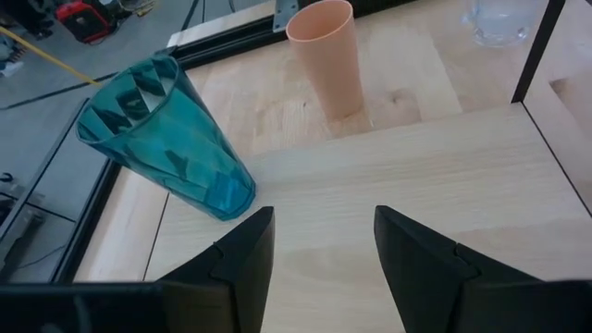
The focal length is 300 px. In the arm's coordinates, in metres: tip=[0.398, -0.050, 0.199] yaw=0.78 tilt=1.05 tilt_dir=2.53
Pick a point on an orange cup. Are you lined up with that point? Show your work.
Orange cup: at (323, 55)
Where the gripper would land if lowered straight down: (373, 317)
Gap right in the image ≈ -0.008 m
Gap up in the image ≈ 0.249 m
Image right, in the arm's axes = (cos(yaw), sin(yaw)) = (cos(0.78), sin(0.78)) = (0.711, 0.703)
Image up, in the arm's axes = (-sin(yaw), cos(yaw)) = (-0.703, 0.711)
Move = gap right × image right + gap up × image up = -0.008 × (0.711, 0.703) + 0.249 × (-0.703, 0.711) = (-0.181, 0.171) m
Goal = tip + move = (0.398, -0.050) + (-0.181, 0.171) = (0.217, 0.121) m
Length of the move = √((-0.181)² + 0.171²) = 0.249 m
Lined up (within 0.02 m)? 0.249 ≥ 0.02, so no
